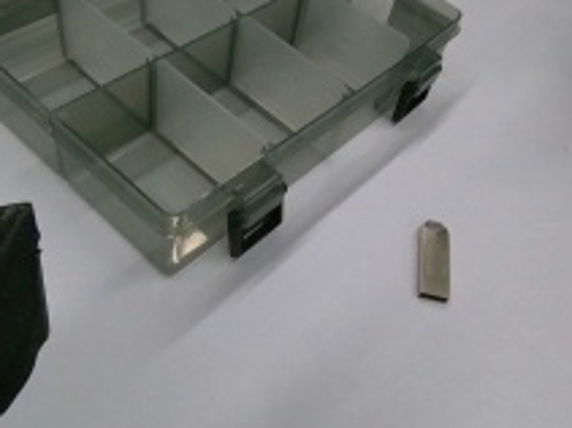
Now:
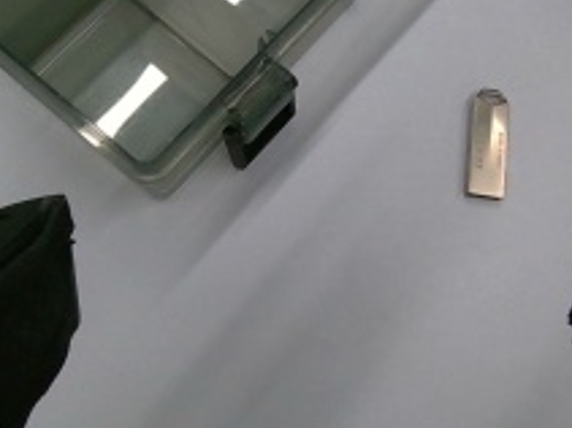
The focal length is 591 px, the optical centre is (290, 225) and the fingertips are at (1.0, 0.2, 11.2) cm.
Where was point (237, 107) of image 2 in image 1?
[241, 190]
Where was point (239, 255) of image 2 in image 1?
[229, 326]
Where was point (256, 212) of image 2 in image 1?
[245, 294]
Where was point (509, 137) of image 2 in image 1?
[451, 258]
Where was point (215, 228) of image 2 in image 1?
[210, 303]
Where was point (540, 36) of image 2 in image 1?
[469, 194]
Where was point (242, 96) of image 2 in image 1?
[245, 182]
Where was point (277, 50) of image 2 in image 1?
[274, 159]
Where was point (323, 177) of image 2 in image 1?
[303, 273]
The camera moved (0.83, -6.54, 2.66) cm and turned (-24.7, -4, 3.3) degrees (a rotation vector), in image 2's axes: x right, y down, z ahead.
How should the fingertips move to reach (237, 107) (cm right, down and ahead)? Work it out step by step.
Same point in image 1: (241, 190)
Lens distortion: small
Without the rotation = (241, 190) rotated by (24.7, 4, -3.3) degrees = (269, -87)
Shift in y = -87 − 107 = -194 px
Pixels from centre = -87 − 225 = -312 px
Depth = (focal length × move down − pixels from centre × move ahead) ÷ shift = (591 × (-6.54) − (-312) × 2.66) ÷ (-194) = (-3865.14 − (-829.92)) ÷ (-194) = -3035.22 ÷ (-194) = 15.6 cm
Right of the camera = (x − centre x) × depth ÷ focal length = (237 − 290) × 15.6 ÷ 591 = -1.4 cm
Down from the camera = (y − centre y) × depth ÷ focal length = (107 − 225) × 15.6 ÷ 591 = -3.1 cm
From the fingertips = (right, down, depth) − fingertips = (-1.4, -3.1, 15.6) − (1.0, 0.2, 11.2) = (-2.4, -3.3, 4.4) cm
Between the fingers? no
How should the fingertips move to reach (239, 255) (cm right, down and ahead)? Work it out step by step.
Same point in image 1: (229, 326)
Lens distortion: small
Without the rotation = (229, 326) rotated by (24.7, 4, -3.3) degrees = (269, 69)
Shift in y = 69 − 255 = -186 px
Pixels from centre = 69 − 225 = -156 px
Depth = (focal length × move down − pixels from centre × move ahead) ÷ shift = (591 × (-6.54) − (-156) × 2.66) ÷ (-186) = (-3865.14 − (-414.96)) ÷ (-186) = -3450.18 ÷ (-186) = 18.5 cm
Right of the camera = (x − centre x) × depth ÷ focal length = (239 − 290) × 18.5 ÷ 591 = -1.6 cm
Down from the camera = (y − centre y) × depth ÷ focal length = (255 − 225) × 18.5 ÷ 591 = 0.9 cm
From the fingertips = (right, down, depth) − fingertips = (-1.6, 0.9, 18.5) − (1.0, 0.2, 11.2) = (-2.6, 0.7, 7.3) cm
Between the fingers? no
